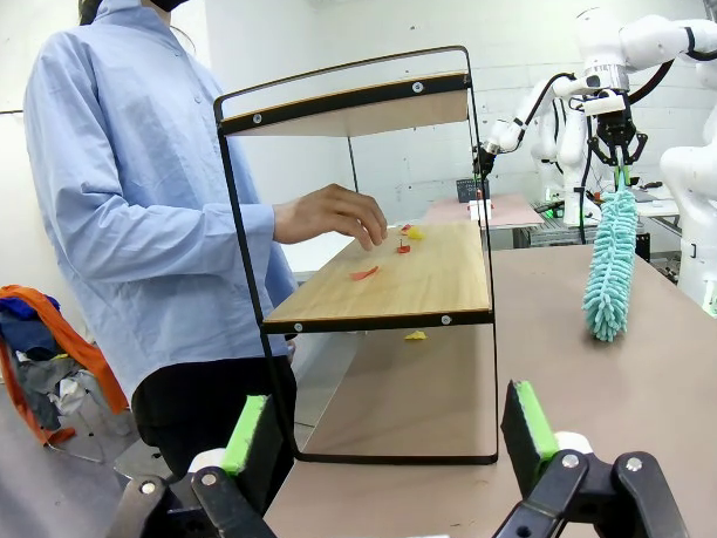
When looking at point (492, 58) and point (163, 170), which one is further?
point (492, 58)

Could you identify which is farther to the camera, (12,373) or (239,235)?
(12,373)

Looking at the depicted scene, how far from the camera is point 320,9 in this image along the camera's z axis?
3179mm

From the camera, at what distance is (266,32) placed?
2.31 meters

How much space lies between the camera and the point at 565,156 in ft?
5.84

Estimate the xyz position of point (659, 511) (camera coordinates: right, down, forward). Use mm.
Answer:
(67, 54, 66)

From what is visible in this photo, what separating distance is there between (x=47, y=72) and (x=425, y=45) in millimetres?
3334

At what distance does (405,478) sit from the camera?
36.5 centimetres

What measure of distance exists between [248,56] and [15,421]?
2.71 meters

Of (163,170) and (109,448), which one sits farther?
(109,448)

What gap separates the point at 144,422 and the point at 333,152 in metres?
3.08

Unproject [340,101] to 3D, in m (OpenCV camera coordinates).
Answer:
(-0.013, -0.125, 0.299)

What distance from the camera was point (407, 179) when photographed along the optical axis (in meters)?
3.50

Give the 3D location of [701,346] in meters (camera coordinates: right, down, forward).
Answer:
(0.485, 0.108, 0.453)

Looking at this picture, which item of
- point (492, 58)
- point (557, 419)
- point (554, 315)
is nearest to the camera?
point (557, 419)

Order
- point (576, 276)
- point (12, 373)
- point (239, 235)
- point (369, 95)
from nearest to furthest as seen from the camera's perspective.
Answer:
point (369, 95)
point (239, 235)
point (576, 276)
point (12, 373)

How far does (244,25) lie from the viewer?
6.673 ft

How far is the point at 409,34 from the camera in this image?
3.14 m

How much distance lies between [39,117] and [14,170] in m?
2.79

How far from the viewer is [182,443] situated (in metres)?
0.55

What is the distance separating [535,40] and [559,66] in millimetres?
288

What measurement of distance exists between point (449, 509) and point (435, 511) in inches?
0.48

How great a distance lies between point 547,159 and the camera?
99.63 inches
